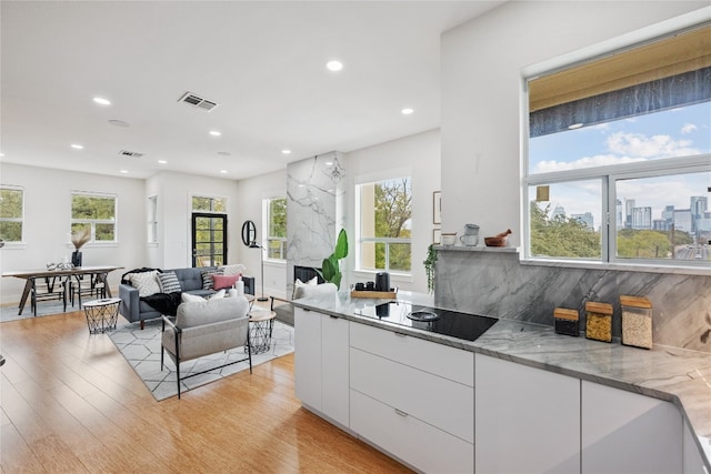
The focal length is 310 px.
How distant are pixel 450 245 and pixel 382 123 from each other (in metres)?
2.60

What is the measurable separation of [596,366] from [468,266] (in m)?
0.95

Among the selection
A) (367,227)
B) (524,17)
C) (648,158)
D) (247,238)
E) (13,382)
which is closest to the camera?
(648,158)

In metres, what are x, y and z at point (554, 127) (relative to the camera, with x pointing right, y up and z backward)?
(1.24, 0.68, -1.95)

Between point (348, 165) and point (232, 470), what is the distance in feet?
15.4

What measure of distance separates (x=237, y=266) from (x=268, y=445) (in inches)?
177

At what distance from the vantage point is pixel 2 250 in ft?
20.9

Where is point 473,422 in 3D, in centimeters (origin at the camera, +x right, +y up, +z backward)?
(58, -91, -154)

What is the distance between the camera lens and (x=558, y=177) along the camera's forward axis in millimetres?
1874

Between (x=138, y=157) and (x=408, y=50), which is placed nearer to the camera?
(x=408, y=50)

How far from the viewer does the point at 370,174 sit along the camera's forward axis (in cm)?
530

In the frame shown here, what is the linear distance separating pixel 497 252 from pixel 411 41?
1.74 metres

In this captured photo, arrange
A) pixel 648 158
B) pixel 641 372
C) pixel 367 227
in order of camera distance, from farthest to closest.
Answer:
pixel 367 227 → pixel 648 158 → pixel 641 372

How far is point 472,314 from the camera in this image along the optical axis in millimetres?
2088

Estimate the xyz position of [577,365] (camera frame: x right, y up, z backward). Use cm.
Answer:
(91, -53, -128)

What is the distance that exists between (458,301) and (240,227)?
24.5 feet

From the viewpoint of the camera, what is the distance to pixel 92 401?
8.86 ft

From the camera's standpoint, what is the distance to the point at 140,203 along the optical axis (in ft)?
26.8

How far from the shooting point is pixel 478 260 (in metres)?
2.09

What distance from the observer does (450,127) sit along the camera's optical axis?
2213mm

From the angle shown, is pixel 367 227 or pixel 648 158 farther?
pixel 367 227

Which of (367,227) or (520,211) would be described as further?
(367,227)

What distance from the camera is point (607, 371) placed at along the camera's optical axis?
4.03 ft
